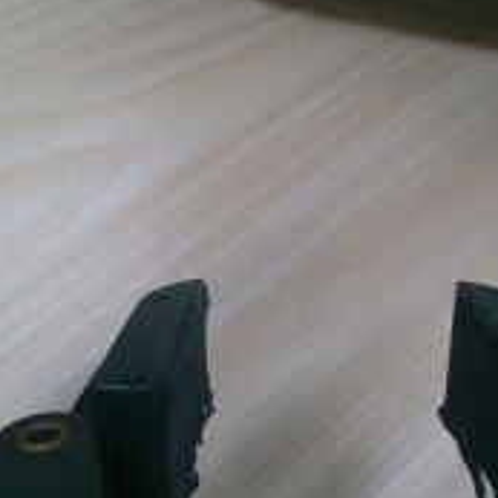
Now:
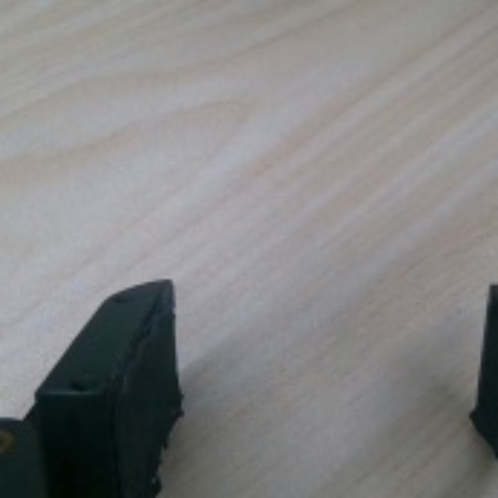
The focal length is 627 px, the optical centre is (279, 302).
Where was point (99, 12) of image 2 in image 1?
out of view
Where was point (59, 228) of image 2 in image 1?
out of view
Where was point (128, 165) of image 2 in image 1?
[8, 205]
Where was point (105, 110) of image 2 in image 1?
out of view
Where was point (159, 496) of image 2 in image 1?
out of view
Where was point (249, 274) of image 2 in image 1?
[120, 311]
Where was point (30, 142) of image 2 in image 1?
out of view
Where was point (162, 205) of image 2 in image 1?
[41, 245]
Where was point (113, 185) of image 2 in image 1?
out of view
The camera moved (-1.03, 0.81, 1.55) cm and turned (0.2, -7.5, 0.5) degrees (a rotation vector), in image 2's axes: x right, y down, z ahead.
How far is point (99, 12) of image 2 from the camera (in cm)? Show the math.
Same point in image 1: out of view, so can't triangulate
Depth by eye ≈ 15.4 cm
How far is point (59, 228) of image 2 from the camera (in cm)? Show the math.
Same point in image 1: out of view, so can't triangulate
Depth by eye ≈ 12.6 cm
